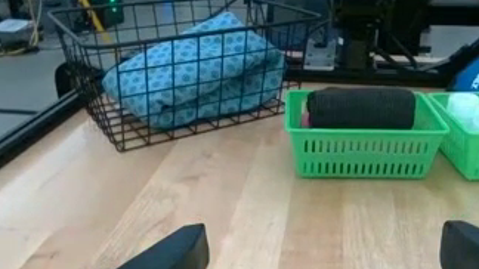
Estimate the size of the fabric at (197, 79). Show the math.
Real size ≈ 19.8 cm
Edge pixels: (130, 112), (270, 45)
Apparent size = √((270 - 130)² + (112 - 45)²) = 155 px
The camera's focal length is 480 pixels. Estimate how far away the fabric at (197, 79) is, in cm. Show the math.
Distance = focal length × real size / apparent size = 480 × 19.8 / 155 = 61.3 cm
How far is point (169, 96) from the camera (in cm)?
56.3
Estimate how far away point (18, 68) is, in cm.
373.3
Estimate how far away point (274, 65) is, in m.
0.639
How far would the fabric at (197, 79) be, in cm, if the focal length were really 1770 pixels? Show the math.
Distance = focal length × real size / apparent size = 1770 × 19.8 / 155 = 226.1 cm
